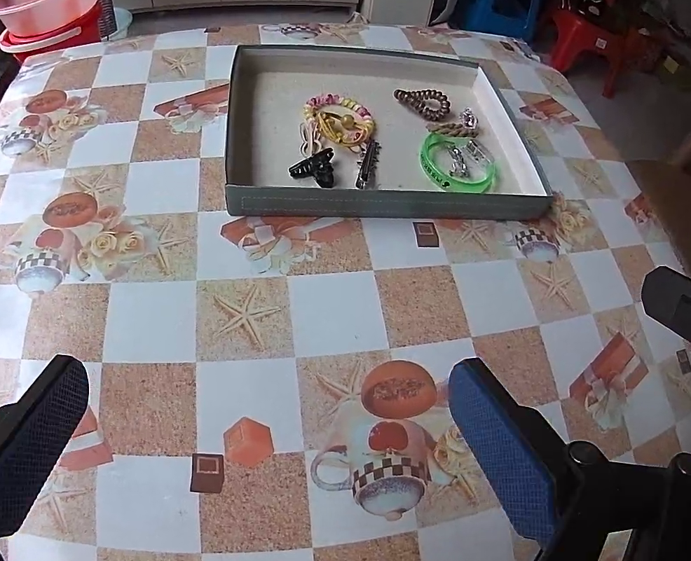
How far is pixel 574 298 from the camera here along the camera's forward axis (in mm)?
352

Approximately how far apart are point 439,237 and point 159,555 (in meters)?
0.314

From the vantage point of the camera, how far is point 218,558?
213 millimetres

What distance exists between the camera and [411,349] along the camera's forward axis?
30.4 cm

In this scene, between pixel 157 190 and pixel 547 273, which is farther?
pixel 547 273

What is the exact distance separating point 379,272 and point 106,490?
0.248 m

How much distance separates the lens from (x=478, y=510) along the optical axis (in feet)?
0.829

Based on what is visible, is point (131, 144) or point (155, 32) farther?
point (155, 32)

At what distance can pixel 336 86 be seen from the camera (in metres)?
0.438

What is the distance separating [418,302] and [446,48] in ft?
1.292

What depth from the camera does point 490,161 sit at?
406 millimetres

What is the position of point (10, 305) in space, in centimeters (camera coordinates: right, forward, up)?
(-25.3, 25.9, -2.6)

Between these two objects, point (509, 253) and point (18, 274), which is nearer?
point (18, 274)

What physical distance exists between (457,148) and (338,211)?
0.148 meters

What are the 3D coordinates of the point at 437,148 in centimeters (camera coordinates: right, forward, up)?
(9.4, 40.7, 12.7)

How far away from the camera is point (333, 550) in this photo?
0.749ft

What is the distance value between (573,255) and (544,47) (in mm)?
1927

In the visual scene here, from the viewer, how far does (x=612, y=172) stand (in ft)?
1.508

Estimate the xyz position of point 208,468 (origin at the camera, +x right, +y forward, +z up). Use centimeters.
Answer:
(-7.9, 24.0, -11.8)

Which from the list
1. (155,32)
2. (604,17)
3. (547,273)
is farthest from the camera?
(604,17)

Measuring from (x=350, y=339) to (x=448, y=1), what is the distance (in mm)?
1699

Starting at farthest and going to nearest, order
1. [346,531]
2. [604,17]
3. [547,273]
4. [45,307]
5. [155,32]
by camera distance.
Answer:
[604,17] > [155,32] > [547,273] > [45,307] > [346,531]

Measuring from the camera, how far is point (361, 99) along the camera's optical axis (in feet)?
1.409
